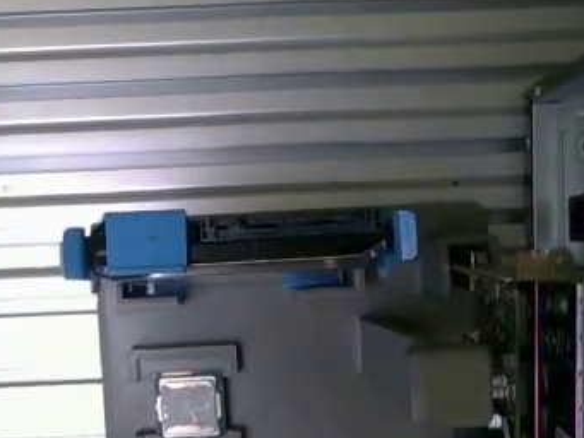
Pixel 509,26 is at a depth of 39.8 cm.
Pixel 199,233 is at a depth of 22.3 cm.
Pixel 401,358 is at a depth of 25.5 cm.
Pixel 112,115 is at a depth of 37.3 cm.
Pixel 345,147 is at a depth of 38.5 cm.
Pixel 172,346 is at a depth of 35.7 cm.
